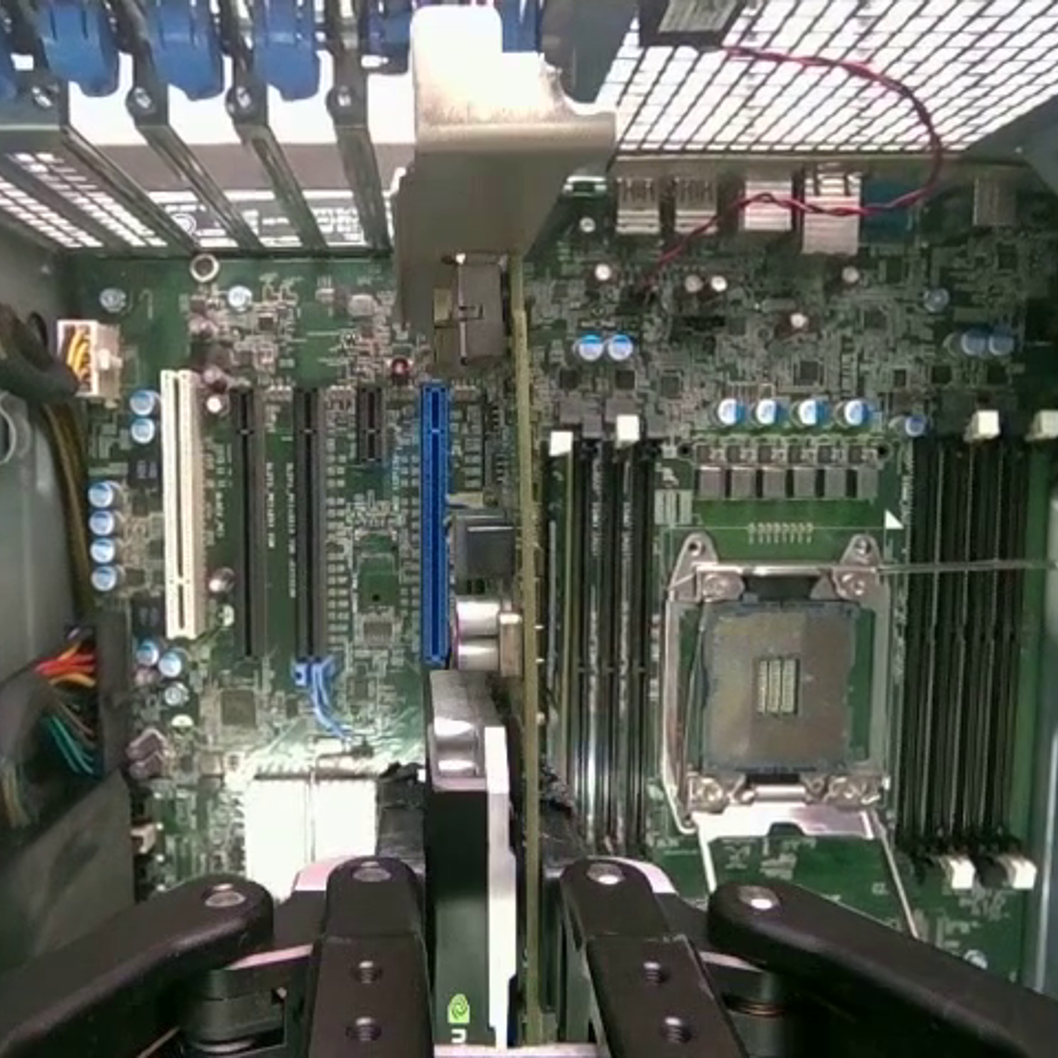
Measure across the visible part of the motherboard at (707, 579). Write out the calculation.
Physical size ≈ 31.6 cm
Edges: (95, 579), (1041, 579)
Size in pixels = 1041 - 95 = 946 px
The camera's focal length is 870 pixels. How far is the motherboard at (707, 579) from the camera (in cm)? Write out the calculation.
Distance = focal length × physical size / size in pixels = 870 × 31.6 / 946 = 29.1 cm
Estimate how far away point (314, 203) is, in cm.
23.4
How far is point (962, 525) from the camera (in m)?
0.28
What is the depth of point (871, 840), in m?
0.30
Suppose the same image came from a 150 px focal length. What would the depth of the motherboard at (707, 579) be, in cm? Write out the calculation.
Distance = focal length × physical size / size in pixels = 150 × 31.6 / 946 = 5.0 cm
